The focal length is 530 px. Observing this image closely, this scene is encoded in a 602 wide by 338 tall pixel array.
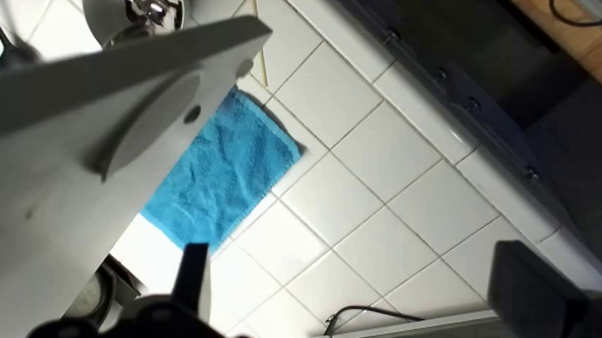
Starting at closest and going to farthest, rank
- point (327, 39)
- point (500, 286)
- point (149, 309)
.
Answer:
point (149, 309), point (500, 286), point (327, 39)

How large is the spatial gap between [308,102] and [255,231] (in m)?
0.231

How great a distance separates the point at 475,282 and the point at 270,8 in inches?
19.02

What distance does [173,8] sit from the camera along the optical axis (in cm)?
70.5

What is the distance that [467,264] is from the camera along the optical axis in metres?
0.771

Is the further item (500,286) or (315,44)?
(315,44)

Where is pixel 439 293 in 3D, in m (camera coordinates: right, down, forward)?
(0.205, 0.187, 0.798)

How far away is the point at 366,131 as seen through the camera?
0.736 m

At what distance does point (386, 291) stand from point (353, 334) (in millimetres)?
87

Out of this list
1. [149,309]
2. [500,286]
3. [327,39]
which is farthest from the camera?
[327,39]

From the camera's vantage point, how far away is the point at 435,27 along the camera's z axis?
155.9 cm

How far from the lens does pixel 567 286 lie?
0.134 meters

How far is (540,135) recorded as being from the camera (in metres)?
1.366

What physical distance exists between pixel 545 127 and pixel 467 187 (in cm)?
77.8

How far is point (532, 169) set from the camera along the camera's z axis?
84.5 centimetres

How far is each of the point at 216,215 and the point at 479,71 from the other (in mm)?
1042

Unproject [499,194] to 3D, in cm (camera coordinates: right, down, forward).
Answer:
(26.1, 3.5, 72.4)

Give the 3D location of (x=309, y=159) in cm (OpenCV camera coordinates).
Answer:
(1.1, -1.3, 76.9)

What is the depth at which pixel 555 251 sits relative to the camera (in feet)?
2.406

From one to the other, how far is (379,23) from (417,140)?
0.601ft

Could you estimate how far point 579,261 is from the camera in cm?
73.0

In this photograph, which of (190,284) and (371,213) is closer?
(190,284)

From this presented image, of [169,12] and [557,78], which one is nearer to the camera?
[169,12]
